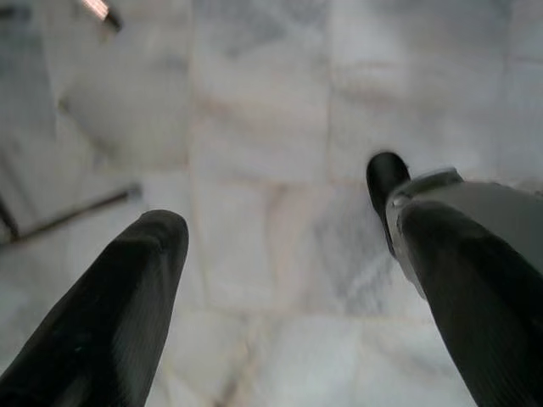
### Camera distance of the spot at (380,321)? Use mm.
638mm

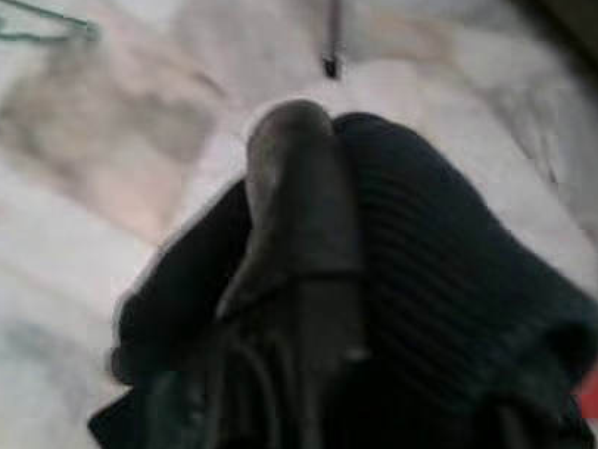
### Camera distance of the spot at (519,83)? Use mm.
1116mm

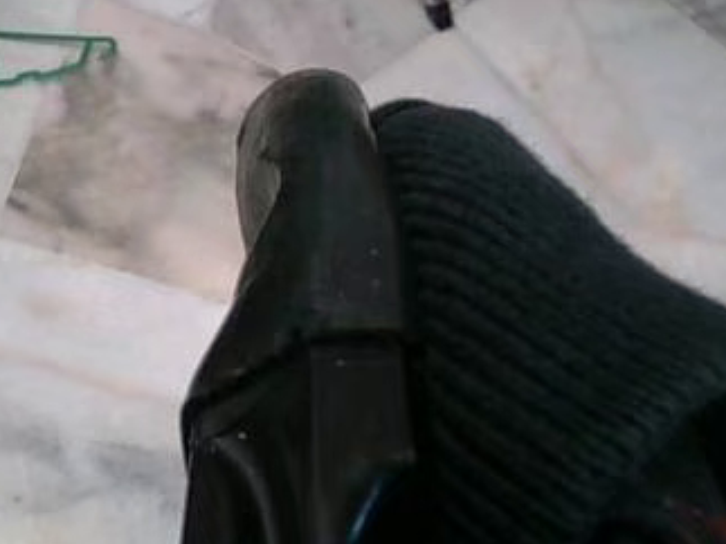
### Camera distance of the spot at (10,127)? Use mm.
1029mm

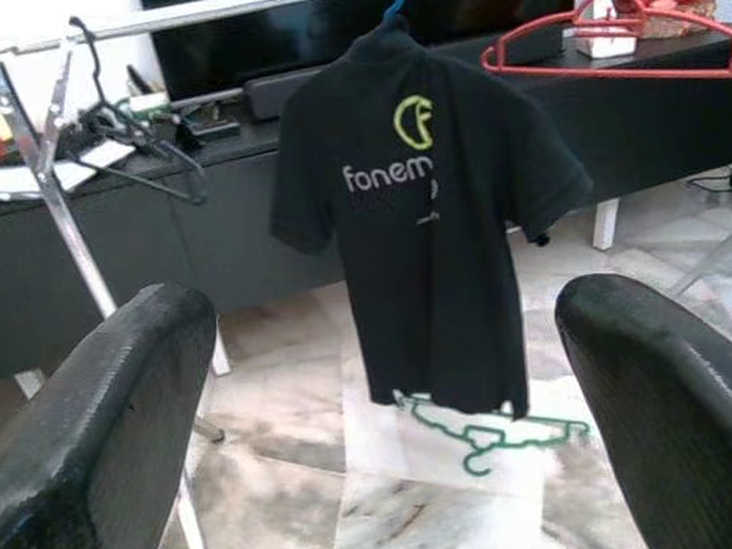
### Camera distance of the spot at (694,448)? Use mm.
67mm

